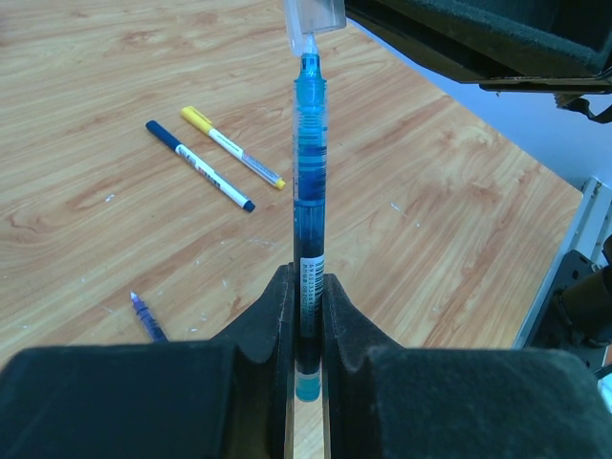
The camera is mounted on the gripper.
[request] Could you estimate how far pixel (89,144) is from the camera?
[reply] around 0.349 m
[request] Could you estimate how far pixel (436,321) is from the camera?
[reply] around 0.349 m
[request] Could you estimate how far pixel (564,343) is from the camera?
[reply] around 0.366 m
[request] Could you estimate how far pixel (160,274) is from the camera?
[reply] around 0.298 m
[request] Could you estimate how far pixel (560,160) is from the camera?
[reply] around 0.603 m
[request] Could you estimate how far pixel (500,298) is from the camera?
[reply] around 0.390 m
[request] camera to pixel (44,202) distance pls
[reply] around 0.304 m
